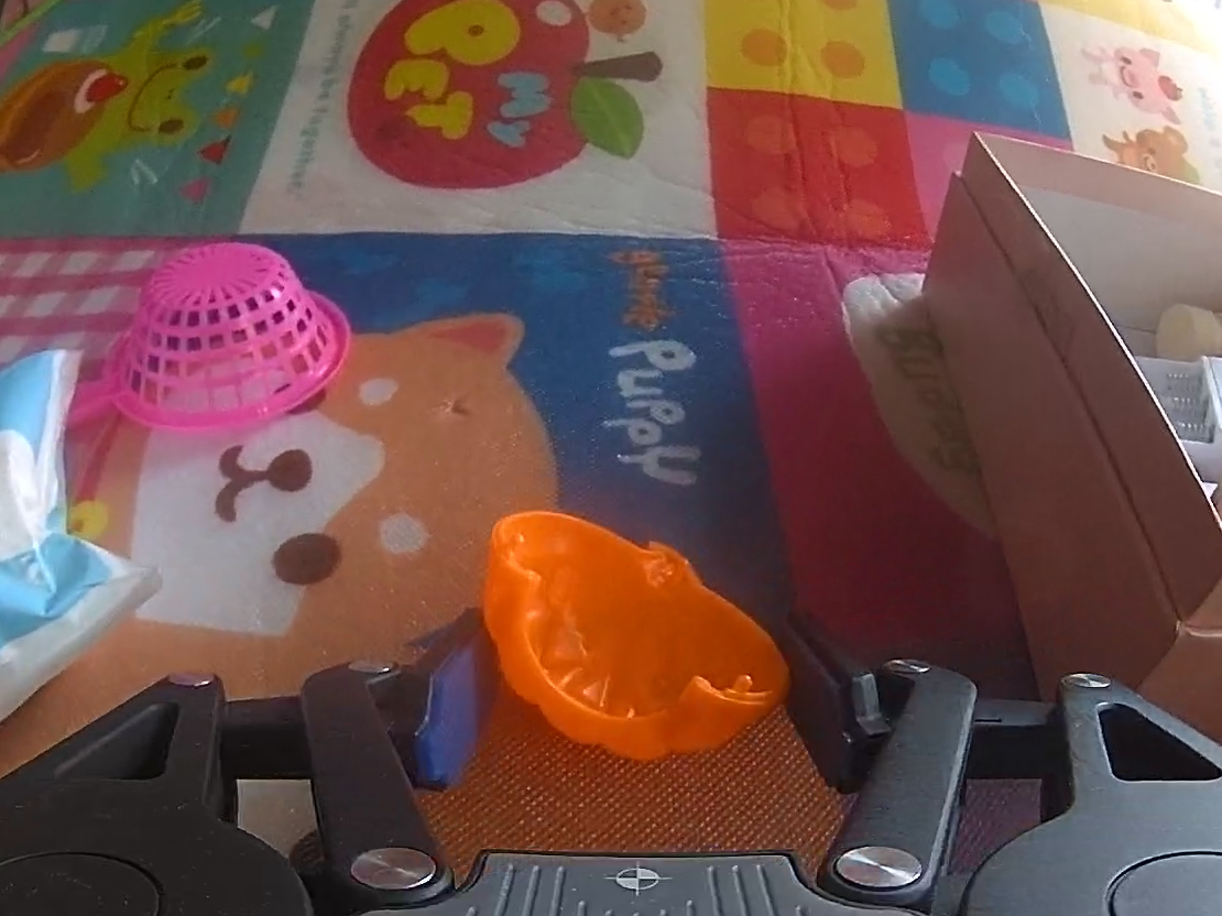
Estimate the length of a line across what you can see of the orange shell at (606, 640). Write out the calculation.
Real size: about 5.3 cm
Edges: (482, 599), (785, 699)
Size in the image = sqrt((785 - 482)^2 + (699 - 599)^2) = 319 px
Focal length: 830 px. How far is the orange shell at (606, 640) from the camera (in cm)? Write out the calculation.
Depth = focal length * real size / size in the image = 830 * 5.3 / 319 = 13.8 cm
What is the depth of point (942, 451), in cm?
22.7
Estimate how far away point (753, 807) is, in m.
0.144
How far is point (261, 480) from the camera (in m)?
0.202
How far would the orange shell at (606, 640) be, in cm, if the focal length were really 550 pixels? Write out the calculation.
Depth = focal length * real size / size in the image = 550 * 5.3 / 319 = 9.1 cm
